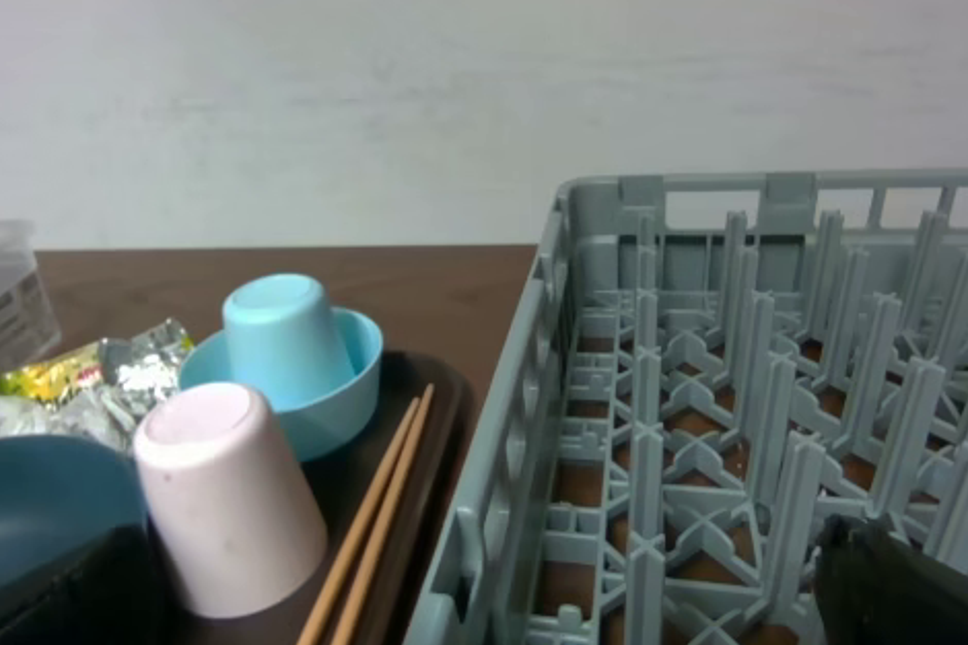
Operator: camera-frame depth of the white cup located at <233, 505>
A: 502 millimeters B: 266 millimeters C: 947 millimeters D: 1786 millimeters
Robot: B: 266 millimeters
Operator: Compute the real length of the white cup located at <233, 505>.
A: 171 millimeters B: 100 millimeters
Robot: B: 100 millimeters
